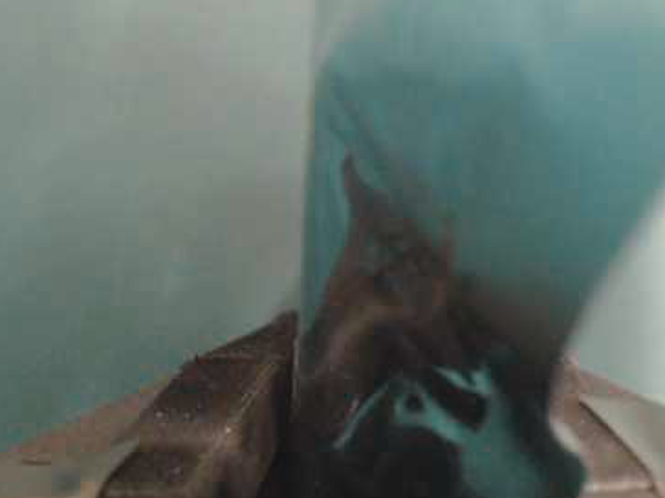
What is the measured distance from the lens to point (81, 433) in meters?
0.100

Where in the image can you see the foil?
(451,418)

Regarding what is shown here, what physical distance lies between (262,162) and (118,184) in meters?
0.022

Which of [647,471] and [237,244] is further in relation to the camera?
[237,244]

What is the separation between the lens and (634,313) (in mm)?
172

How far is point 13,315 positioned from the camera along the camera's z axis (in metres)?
0.166

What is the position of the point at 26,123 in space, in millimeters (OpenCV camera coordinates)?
(-46, -19, 178)

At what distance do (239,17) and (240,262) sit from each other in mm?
42

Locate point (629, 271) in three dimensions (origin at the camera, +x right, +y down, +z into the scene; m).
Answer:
(0.045, 0.003, 0.174)

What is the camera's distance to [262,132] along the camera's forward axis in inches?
7.08

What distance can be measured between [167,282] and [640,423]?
87mm

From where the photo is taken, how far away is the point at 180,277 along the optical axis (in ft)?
0.558

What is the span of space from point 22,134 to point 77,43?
18 mm

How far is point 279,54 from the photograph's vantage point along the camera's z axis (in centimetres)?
18.6

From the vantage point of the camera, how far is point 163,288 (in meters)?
0.169

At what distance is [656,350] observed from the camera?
17.0cm

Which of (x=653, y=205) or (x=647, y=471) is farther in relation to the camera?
(x=653, y=205)
